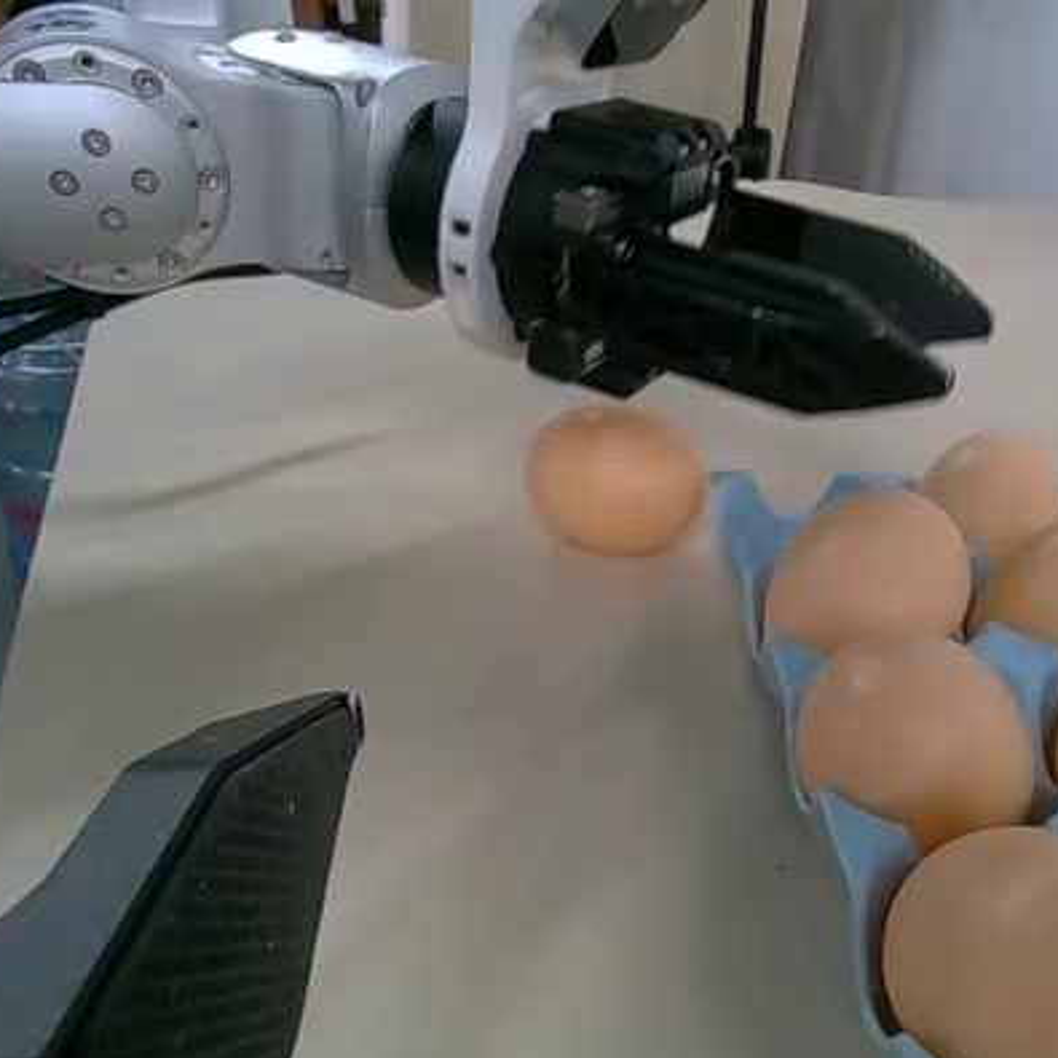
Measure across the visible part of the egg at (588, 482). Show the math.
Real size ≈ 5.0 cm
Edge pixels: (526, 482), (703, 482)
Size in pixels = 703 − 526 = 177 px
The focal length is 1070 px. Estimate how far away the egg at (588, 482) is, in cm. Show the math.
Distance = focal length × real size / size in pixels = 1070 × 5.0 / 177 = 30.2 cm
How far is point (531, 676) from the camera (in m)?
0.257
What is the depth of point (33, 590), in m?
0.260
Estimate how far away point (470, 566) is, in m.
0.295
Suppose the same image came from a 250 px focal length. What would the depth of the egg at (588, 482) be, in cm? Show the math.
Distance = focal length × real size / size in pixels = 250 × 5.0 / 177 = 7.1 cm
